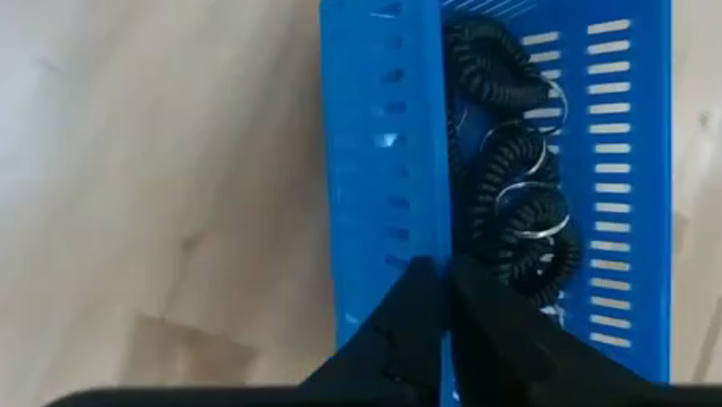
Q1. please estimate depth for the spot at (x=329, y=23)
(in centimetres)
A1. 14.2 centimetres

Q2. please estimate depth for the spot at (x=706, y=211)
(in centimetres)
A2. 25.3 centimetres

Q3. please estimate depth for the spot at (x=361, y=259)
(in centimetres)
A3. 13.4 centimetres

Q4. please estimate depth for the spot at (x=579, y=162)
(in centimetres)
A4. 17.9 centimetres

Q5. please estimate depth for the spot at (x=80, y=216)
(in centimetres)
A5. 15.1 centimetres

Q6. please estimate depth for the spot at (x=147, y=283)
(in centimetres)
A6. 15.9 centimetres

